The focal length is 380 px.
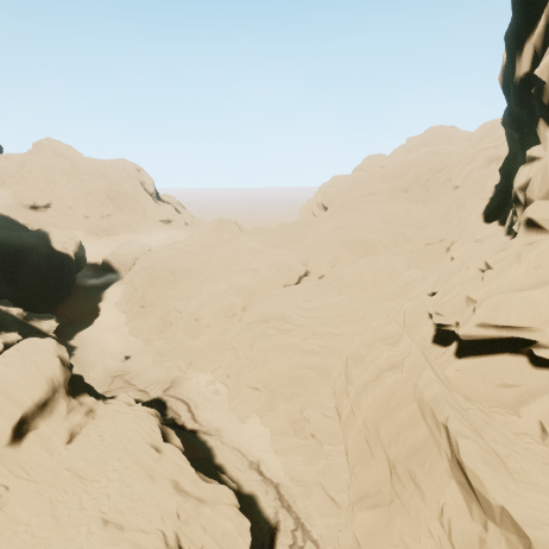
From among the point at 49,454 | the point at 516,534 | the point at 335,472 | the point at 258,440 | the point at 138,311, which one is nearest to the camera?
the point at 516,534

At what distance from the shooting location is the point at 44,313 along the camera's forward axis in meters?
58.5

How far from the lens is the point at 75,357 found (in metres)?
48.6

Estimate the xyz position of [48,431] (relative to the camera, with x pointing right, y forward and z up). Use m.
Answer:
(-14.16, 22.91, -9.83)

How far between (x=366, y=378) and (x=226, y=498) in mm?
14680

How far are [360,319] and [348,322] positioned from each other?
3.57 feet

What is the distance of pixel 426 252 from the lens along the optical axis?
41.6m

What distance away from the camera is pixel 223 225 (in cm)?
5599

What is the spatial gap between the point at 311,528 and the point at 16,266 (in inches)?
2370

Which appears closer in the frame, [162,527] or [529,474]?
[529,474]

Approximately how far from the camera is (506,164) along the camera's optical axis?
61.5ft

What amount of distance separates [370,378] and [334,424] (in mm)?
16140

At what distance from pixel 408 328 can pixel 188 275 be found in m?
41.0

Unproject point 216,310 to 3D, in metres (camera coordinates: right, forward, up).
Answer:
(-6.72, 43.56, -4.18)

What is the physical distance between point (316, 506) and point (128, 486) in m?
13.2

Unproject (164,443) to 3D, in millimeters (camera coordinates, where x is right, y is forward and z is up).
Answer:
(-7535, 25437, -11560)

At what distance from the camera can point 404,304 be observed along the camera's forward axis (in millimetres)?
17207

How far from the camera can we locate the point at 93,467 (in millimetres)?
21739

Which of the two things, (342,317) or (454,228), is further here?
(454,228)

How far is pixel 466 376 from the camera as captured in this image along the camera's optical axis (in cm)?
1240

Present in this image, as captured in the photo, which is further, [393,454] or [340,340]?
[340,340]

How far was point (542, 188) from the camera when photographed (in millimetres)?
11568

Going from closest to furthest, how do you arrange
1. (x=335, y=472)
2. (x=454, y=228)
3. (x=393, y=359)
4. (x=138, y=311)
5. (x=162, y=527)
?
(x=393, y=359) → (x=162, y=527) → (x=335, y=472) → (x=454, y=228) → (x=138, y=311)
